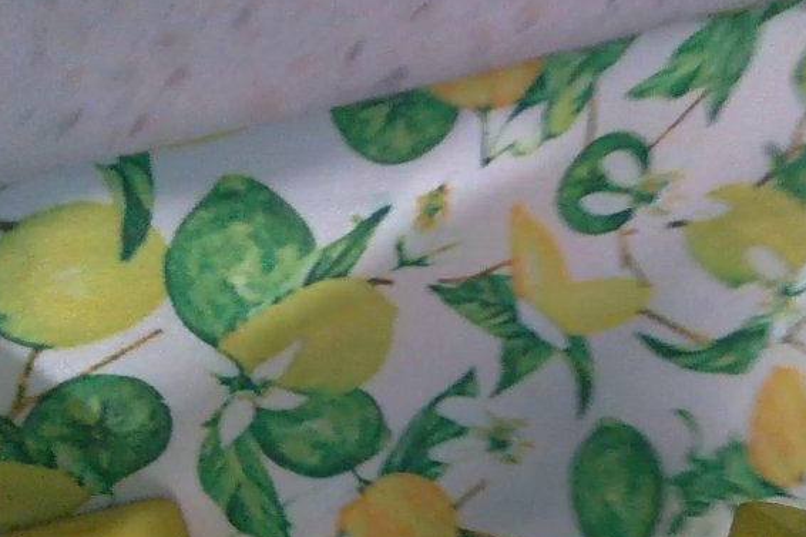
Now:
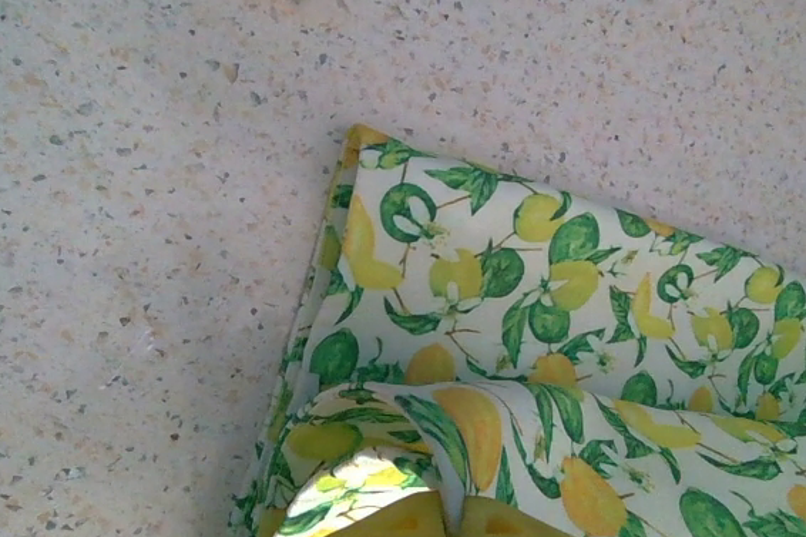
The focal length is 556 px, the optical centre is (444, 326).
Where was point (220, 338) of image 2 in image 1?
out of view
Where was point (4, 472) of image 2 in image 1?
out of view
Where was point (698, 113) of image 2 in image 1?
out of view
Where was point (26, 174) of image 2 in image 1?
out of view
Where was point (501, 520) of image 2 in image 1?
on the gripper
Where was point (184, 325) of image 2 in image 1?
out of view
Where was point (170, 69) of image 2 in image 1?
out of view
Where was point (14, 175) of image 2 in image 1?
out of view
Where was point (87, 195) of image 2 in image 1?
out of view
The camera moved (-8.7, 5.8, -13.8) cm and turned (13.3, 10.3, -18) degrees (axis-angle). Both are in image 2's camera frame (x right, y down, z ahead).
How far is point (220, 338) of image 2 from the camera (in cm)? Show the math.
In image 1: out of view, so can't triangulate
Depth by eye ≈ 17.3 cm
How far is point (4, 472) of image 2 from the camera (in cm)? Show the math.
In image 1: out of view, so can't triangulate
Depth by eye ≈ 15.2 cm
